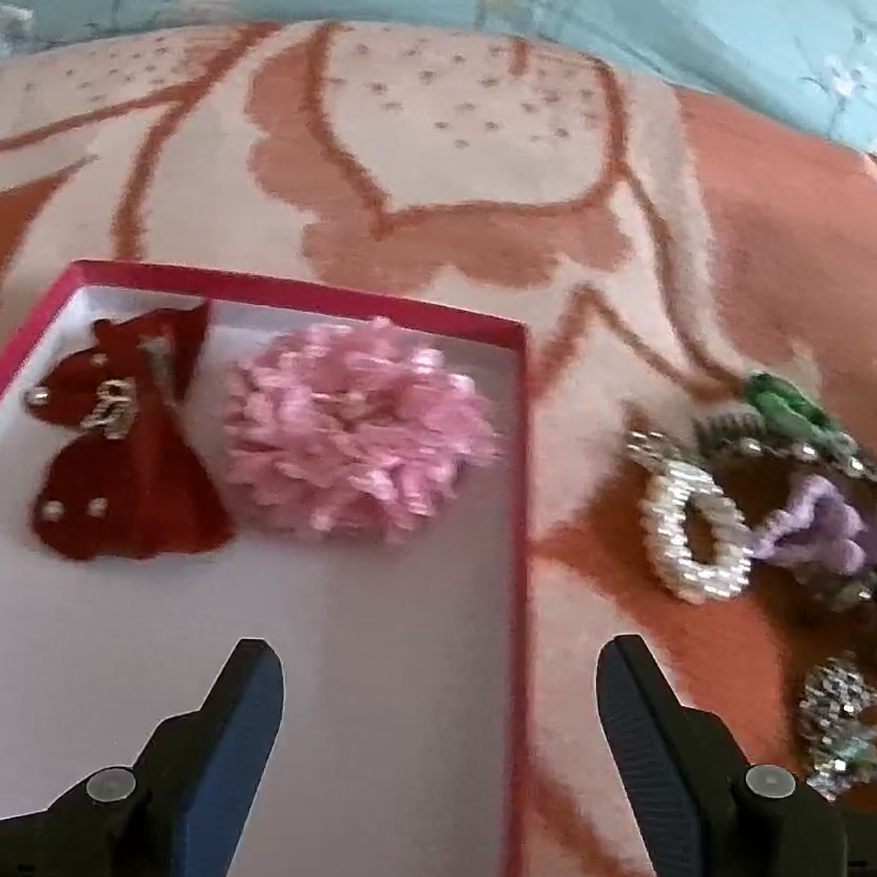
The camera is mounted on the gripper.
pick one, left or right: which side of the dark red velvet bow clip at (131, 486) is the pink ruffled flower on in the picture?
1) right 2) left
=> 1)
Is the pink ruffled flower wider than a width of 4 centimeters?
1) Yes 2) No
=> 1)
